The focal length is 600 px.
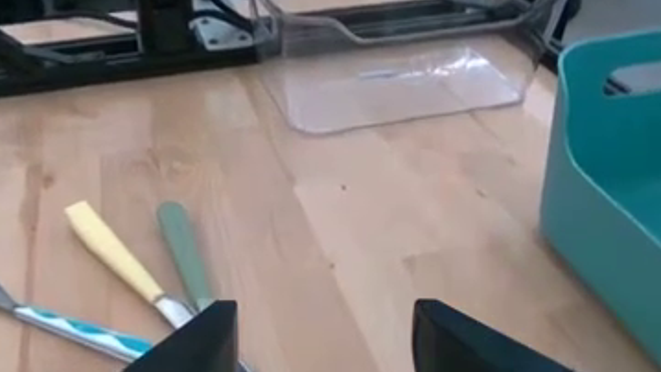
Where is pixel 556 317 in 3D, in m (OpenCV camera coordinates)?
(0.129, 0.076, 0.354)

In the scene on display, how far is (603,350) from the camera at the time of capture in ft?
1.105

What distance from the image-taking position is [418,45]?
1.681ft

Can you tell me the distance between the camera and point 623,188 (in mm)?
445

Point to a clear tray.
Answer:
(402, 35)

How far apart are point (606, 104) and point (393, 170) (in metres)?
0.148

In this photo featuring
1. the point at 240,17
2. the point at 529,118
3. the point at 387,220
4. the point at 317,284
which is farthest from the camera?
the point at 240,17

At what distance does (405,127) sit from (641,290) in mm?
237

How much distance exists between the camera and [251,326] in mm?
333

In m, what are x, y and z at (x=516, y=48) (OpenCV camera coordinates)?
(0.156, -0.116, 0.532)

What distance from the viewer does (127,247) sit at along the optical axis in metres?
0.380

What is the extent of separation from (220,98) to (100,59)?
0.402 ft

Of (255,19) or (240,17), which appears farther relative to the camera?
(240,17)

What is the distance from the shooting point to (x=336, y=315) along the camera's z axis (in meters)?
0.344

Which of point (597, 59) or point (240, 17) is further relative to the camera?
point (240, 17)

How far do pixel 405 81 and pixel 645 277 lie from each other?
0.276 meters

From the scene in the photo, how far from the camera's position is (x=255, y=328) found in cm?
33.2

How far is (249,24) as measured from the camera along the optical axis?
1.985ft
